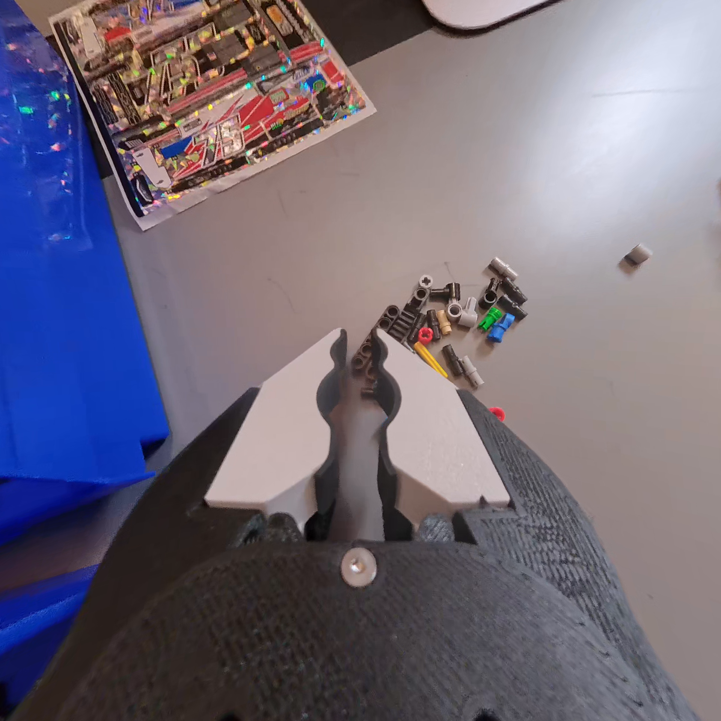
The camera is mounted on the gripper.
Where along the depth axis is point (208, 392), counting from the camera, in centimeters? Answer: 16 centimeters
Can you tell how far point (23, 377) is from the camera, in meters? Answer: 0.09 meters
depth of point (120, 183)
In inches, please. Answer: 7 inches
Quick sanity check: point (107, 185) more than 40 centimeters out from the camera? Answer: No
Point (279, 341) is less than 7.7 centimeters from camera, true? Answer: No
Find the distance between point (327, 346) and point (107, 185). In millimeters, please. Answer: 198 millimeters
